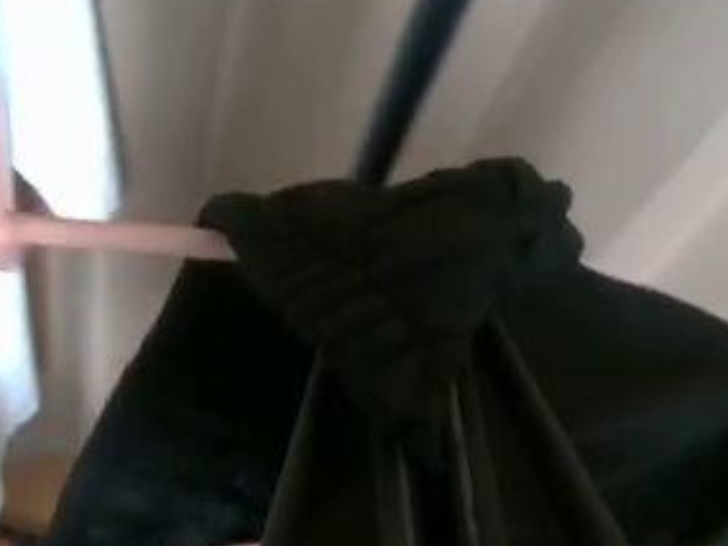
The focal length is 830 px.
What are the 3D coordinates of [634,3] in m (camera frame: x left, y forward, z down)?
(-0.167, 0.527, -0.166)

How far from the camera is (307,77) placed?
0.62m

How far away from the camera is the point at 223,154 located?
2.278 ft

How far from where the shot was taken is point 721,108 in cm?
57.6

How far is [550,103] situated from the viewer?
1.987 ft

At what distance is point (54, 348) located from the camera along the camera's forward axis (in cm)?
106.4

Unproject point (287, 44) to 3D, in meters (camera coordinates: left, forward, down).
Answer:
(0.054, 0.592, -0.160)

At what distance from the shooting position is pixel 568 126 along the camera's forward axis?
62.0 cm

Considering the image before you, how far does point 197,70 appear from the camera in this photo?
0.63m

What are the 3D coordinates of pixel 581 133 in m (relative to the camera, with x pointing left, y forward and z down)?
(-0.160, 0.622, -0.102)

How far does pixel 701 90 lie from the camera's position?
1.864 ft

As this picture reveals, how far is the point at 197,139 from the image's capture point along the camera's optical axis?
2.269ft

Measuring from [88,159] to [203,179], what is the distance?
0.350ft
